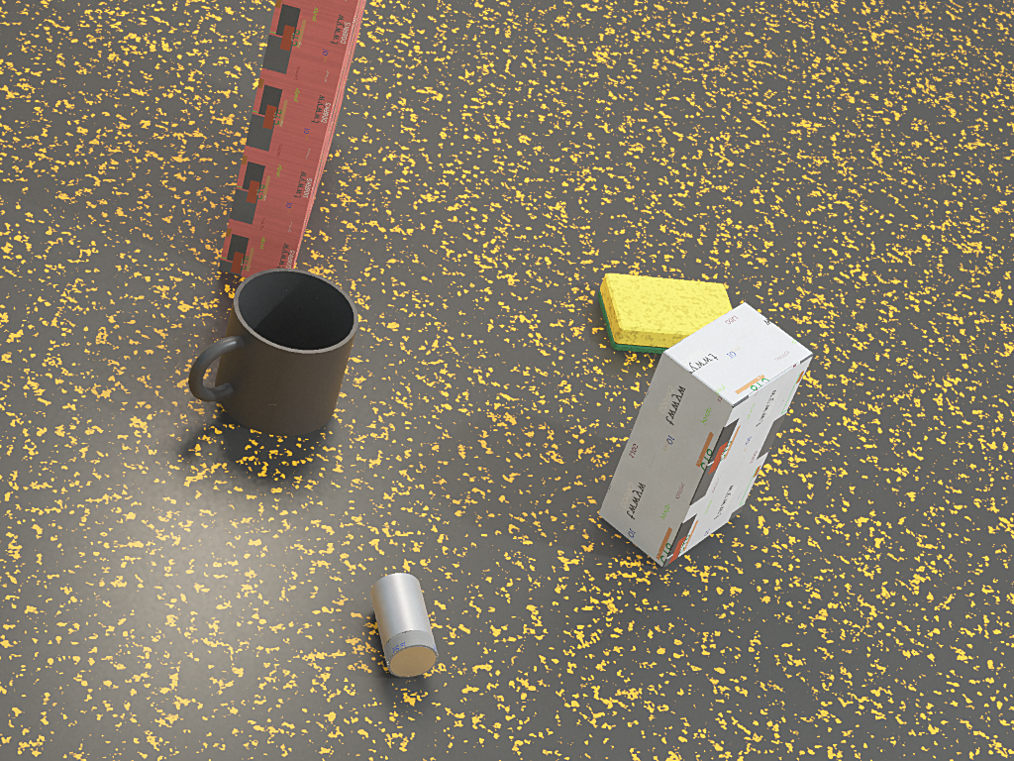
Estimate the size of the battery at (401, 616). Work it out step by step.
Physical size ≈ 6.8 cm
Endpoints: (391, 575), (416, 676)
Size in pixels = √((416 − 391)² + (676 − 575)²) = 104 px
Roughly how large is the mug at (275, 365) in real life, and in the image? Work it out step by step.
Physical size ≈ 11.8 cm
Endpoints: (242, 424), (325, 278)
Size in pixels = √((325 − 242)² + (424 − 278)²) = 168 px
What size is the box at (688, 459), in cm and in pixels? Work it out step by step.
Physical size ≈ 18.6 cm
Endpoints: (646, 553), (757, 311)
Size in pixels = √((757 − 646)² + (553 − 311)²) = 266 px
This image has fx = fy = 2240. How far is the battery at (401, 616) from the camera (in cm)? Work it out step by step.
Depth = focal length × physical size ÷ size in pixels = 2240 × 6.8 ÷ 104 = 146.5 cm
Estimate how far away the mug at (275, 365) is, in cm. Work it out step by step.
Depth = focal length × physical size ÷ size in pixels = 2240 × 11.8 ÷ 168 = 157.3 cm
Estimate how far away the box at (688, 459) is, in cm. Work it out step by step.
Depth = focal length × physical size ÷ size in pixels = 2240 × 18.6 ÷ 266 = 156.6 cm
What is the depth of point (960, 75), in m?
2.170
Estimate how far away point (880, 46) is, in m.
2.173
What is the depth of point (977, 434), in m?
1.768
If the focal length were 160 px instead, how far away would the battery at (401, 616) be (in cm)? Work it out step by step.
Depth = focal length × physical size ÷ size in pixels = 160 × 6.8 ÷ 104 = 10.5 cm
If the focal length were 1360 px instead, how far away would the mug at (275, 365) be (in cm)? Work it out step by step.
Depth = focal length × physical size ÷ size in pixels = 1360 × 11.8 ÷ 168 = 95.5 cm
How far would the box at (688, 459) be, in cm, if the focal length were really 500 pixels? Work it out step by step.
Depth = focal length × physical size ÷ size in pixels = 500 × 18.6 ÷ 266 = 35.0 cm
